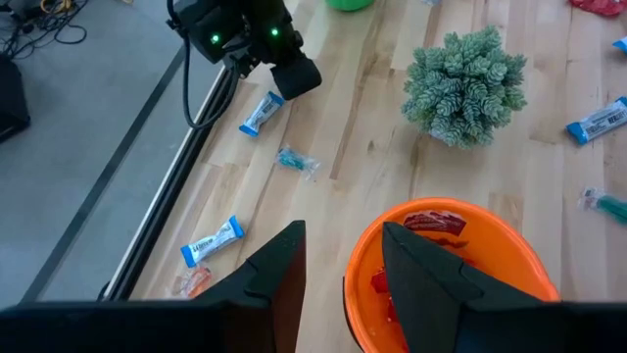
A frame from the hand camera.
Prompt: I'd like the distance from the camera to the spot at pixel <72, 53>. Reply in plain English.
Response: It's about 2.09 m away.

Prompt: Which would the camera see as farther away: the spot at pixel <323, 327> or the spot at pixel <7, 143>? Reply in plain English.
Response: The spot at pixel <7, 143> is more distant.

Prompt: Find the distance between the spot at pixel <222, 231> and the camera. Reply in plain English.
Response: It's roughly 0.45 m from the lens.

